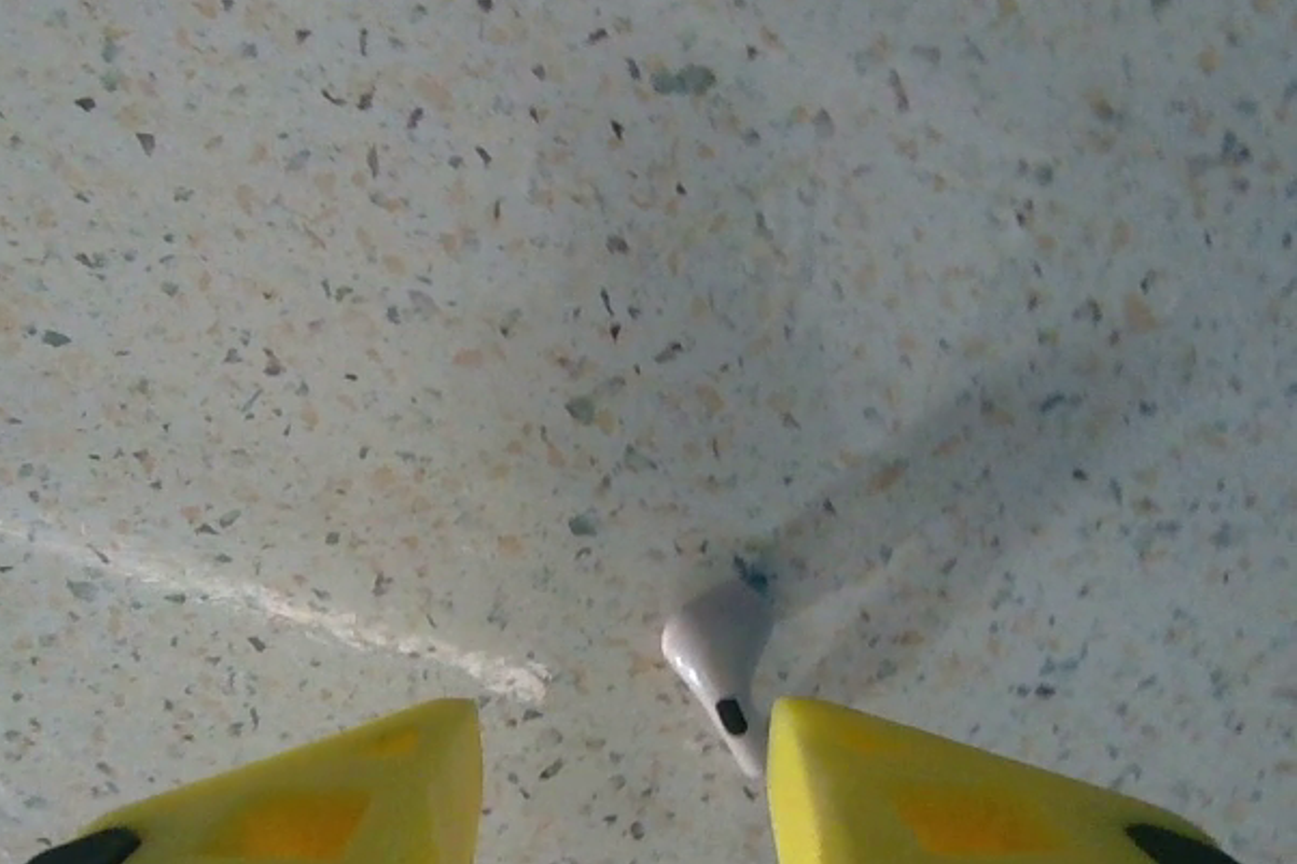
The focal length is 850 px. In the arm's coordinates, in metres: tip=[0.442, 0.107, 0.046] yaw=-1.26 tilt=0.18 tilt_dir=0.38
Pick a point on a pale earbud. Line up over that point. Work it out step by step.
Pale earbud: at (720, 662)
Going straight down, the gripper lands at: (624, 598)
Error right in the image ≈ 0.014 m
Error up in the image ≈ -0.009 m
Image right, in the arm's axes = (cos(yaw), sin(yaw)) = (cos(-1.26), sin(-1.26)) = (0.306, -0.952)
Image up, in the arm's axes = (-sin(yaw), cos(yaw)) = (0.952, 0.306)
Move = error right × image right + error up × image up = 0.014 × (0.306, -0.952) + (-0.009) × (0.952, 0.306) = (-0.004, -0.016) m
Goal = tip + move = (0.442, 0.107) + (-0.004, -0.016) = (0.438, 0.091) m
Distance to move = √((-0.004)² + (-0.016)²) = 0.016 m
Already lined up (within 0.02 m)? 0.016 < 0.02, so yes
